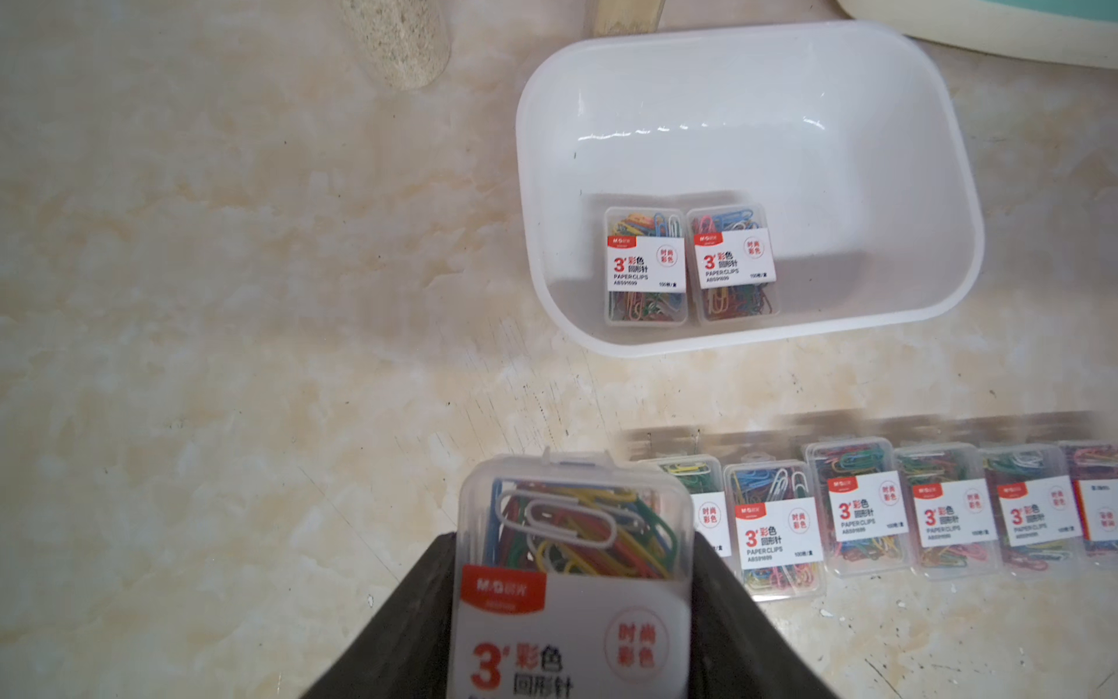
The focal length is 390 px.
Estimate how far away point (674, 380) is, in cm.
25.1
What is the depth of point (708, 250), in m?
0.236
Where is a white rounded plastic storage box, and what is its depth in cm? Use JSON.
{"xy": [801, 120], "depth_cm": 27.4}
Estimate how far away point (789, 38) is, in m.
0.226
